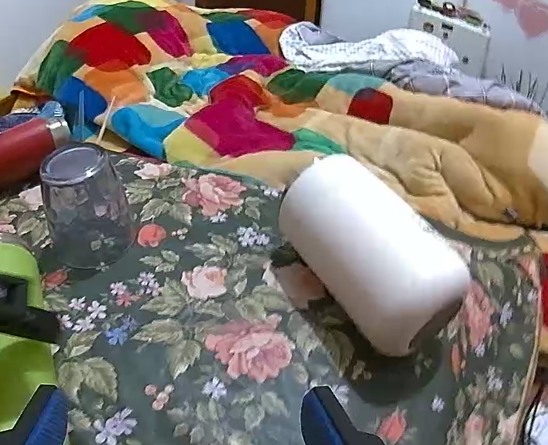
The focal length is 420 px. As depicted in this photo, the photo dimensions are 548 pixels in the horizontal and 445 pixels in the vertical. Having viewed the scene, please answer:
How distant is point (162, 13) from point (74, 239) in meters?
0.822

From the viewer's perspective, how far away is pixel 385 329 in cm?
24.7

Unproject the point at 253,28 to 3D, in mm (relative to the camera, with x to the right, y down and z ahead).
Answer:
(-31, -515, 1033)

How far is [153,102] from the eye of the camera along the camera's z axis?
2.451 feet

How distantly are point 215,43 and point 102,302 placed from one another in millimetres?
847

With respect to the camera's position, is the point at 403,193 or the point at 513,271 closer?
the point at 513,271

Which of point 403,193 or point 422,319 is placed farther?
point 403,193

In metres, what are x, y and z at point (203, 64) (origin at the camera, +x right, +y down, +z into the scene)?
(-0.146, -0.369, 0.914)

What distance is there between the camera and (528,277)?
16.62 inches

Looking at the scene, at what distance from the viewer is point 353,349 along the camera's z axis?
0.284 metres

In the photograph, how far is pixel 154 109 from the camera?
0.706 meters

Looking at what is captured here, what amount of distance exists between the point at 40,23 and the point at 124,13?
99.9cm

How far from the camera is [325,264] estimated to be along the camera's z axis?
0.943ft

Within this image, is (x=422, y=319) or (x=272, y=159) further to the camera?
(x=272, y=159)

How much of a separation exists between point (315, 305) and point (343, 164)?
0.105 m

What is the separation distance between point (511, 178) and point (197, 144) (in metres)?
0.487

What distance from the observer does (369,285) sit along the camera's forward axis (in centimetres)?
25.4

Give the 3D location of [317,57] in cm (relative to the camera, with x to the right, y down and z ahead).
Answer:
(11.9, -39.3, 95.2)

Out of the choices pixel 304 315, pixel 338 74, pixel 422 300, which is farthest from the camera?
pixel 338 74

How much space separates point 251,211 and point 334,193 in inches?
4.54

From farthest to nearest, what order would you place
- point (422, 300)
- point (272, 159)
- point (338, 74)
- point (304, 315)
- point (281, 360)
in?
1. point (338, 74)
2. point (272, 159)
3. point (304, 315)
4. point (281, 360)
5. point (422, 300)

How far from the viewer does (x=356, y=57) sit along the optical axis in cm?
90.6

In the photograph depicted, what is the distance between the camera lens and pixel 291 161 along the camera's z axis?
0.589m
